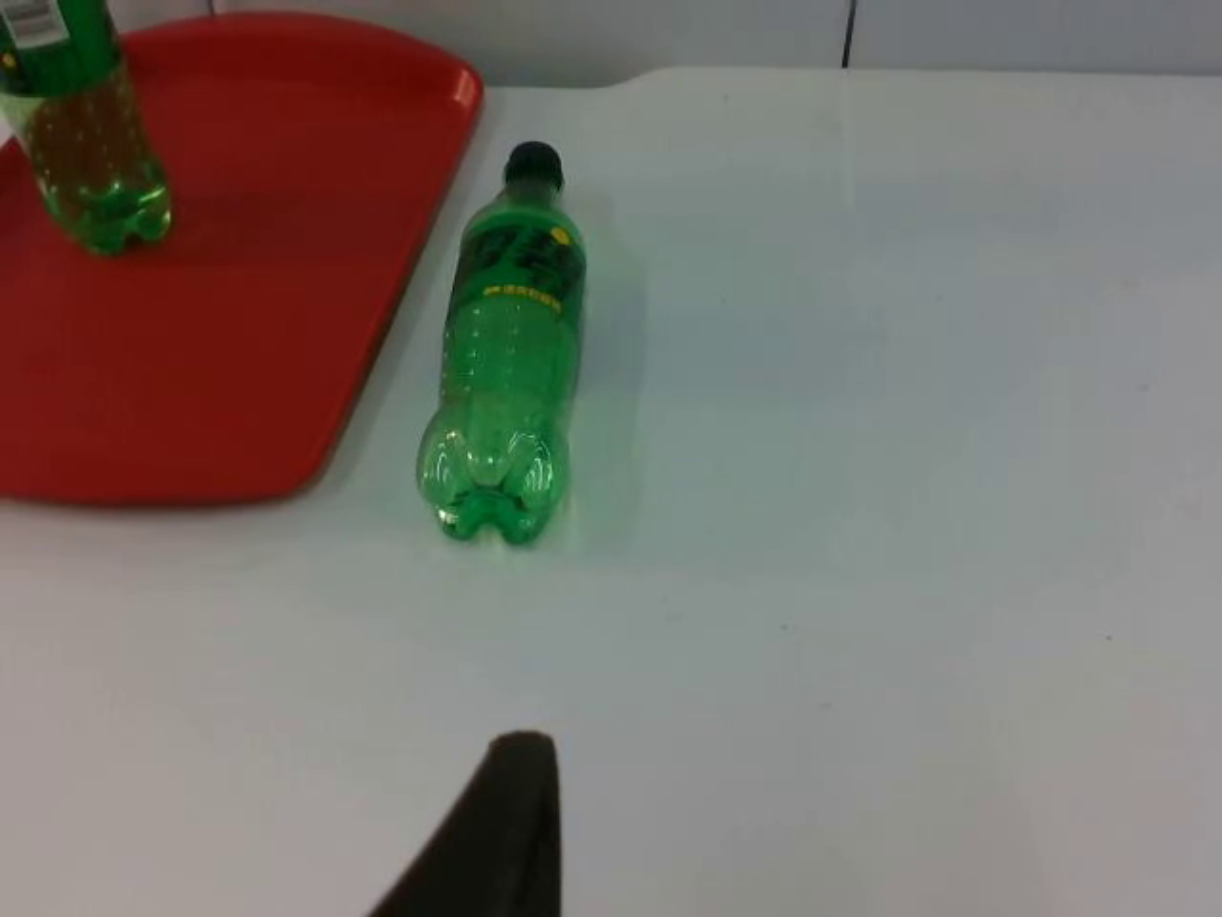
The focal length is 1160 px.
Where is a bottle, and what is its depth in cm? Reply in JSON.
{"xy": [493, 449], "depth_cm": 46.3}
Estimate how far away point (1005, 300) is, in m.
0.583
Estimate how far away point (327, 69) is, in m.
0.715
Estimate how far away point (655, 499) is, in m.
0.506
